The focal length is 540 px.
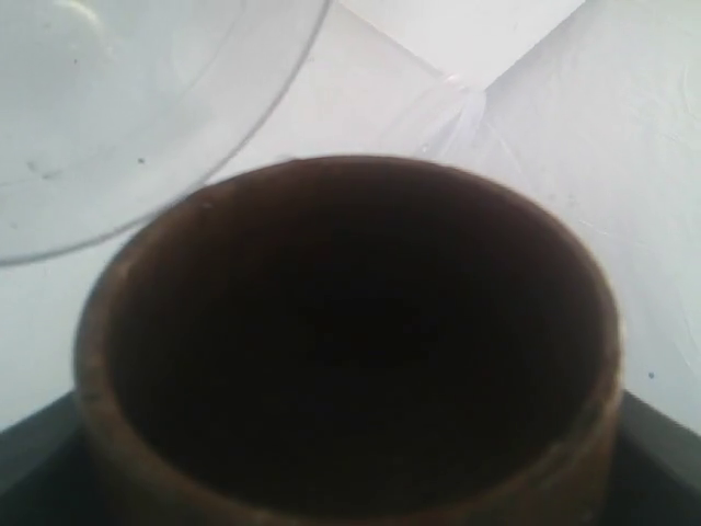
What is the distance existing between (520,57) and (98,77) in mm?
804

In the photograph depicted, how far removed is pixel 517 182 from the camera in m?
0.808

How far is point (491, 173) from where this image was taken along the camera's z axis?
812 millimetres

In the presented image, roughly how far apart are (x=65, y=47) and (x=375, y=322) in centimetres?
20.7

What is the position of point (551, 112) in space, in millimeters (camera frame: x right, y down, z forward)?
(328, -207, 881)

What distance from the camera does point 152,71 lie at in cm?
28.8

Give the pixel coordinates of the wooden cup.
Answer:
(351, 341)

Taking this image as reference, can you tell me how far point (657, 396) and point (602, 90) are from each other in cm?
51.0

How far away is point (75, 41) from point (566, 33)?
93.2 cm

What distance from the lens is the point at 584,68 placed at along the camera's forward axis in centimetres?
93.4

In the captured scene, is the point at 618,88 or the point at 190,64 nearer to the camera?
the point at 190,64

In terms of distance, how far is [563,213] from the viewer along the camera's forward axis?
786mm

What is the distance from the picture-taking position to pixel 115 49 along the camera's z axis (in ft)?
0.858

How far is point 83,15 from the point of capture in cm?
23.8

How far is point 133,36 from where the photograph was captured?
10.43 inches

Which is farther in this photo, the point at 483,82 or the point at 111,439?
the point at 483,82

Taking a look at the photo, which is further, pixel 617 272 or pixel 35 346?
pixel 617 272

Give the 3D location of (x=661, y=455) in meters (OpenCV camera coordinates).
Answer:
(0.039, 0.027, 0.068)
